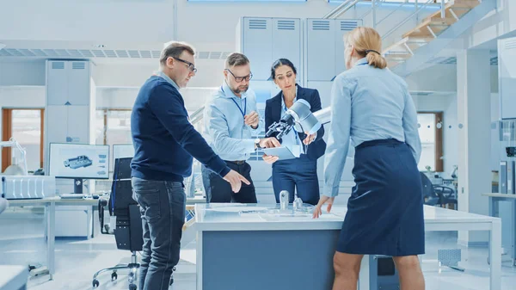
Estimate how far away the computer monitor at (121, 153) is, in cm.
514.1
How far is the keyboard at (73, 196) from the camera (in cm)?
466.0
